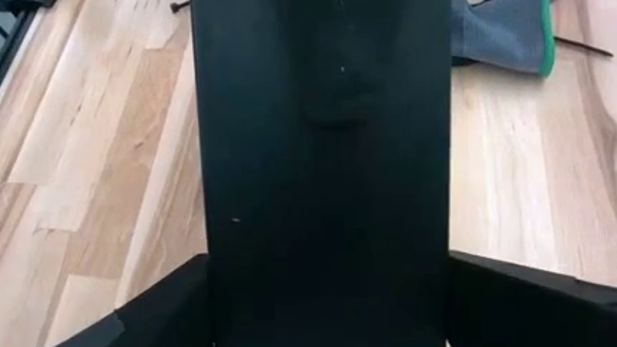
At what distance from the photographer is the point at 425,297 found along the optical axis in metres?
0.10

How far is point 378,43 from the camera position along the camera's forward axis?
8.8cm

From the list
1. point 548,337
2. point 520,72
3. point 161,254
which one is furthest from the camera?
point 520,72

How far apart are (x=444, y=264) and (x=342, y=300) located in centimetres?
2.2

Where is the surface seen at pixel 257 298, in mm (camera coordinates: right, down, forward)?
(-11, 27, 98)

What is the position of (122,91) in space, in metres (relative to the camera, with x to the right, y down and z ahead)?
(-0.175, -0.078, 0.429)

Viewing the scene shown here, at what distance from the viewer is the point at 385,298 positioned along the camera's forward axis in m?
0.10

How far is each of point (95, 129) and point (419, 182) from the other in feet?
1.26

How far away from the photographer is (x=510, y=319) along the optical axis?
0.248 feet

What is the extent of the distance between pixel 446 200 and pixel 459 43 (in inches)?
13.38

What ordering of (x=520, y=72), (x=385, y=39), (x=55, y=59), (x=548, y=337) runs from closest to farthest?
(x=548, y=337)
(x=385, y=39)
(x=520, y=72)
(x=55, y=59)

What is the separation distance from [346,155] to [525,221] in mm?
294

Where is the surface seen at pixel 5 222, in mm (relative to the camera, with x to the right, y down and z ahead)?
(-255, 41, 369)

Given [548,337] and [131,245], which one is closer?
[548,337]

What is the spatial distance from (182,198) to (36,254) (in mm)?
125

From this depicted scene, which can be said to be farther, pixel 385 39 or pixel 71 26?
pixel 71 26

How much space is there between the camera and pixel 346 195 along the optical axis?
0.09 m

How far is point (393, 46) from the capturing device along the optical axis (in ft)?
0.29

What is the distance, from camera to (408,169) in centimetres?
9.3

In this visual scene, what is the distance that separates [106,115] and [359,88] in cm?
38.2

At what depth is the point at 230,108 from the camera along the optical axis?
0.09 m

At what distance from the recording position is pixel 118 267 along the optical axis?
344 millimetres

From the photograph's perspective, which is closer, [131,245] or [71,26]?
[131,245]
